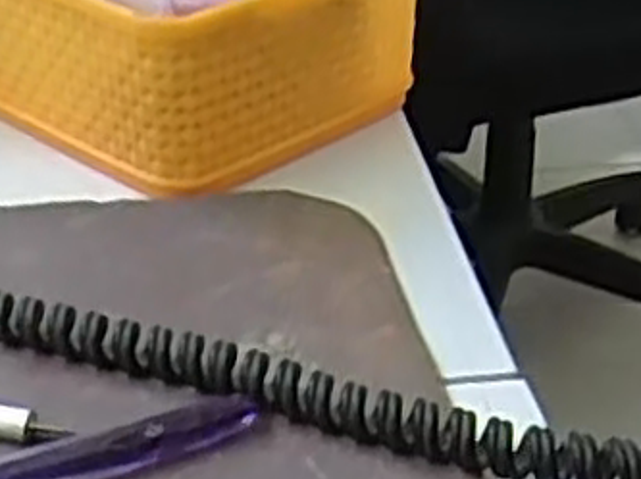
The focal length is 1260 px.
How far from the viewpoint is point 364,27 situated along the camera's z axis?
0.449 meters

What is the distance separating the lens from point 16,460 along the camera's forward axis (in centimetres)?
28.7

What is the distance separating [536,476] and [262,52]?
0.182 m

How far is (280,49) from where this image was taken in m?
0.419

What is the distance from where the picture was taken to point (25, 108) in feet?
1.469

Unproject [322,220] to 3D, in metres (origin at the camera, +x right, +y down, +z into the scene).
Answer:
(0.001, -0.006, 0.403)

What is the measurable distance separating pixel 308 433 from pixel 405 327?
5.7 cm

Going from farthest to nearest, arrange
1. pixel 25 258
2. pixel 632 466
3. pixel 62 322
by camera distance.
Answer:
pixel 25 258, pixel 62 322, pixel 632 466

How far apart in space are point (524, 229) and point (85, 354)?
152.7 centimetres

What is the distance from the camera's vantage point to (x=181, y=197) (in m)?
0.412

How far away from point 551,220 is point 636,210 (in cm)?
16.9

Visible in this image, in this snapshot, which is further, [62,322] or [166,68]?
[166,68]

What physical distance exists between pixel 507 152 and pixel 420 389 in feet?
4.782

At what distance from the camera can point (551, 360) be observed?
1672 mm

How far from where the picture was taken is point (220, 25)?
15.43 inches

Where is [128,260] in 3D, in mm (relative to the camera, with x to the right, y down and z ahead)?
(-58, 7, 384)

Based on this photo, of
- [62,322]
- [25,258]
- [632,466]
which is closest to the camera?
[632,466]

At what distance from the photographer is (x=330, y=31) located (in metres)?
0.436

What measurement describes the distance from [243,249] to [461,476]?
11.8 centimetres

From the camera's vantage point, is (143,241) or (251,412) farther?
(143,241)

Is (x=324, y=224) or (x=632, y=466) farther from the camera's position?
(x=324, y=224)

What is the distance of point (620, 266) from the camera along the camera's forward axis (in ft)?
5.481

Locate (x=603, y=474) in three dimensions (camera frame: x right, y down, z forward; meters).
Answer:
(0.065, 0.054, 0.287)
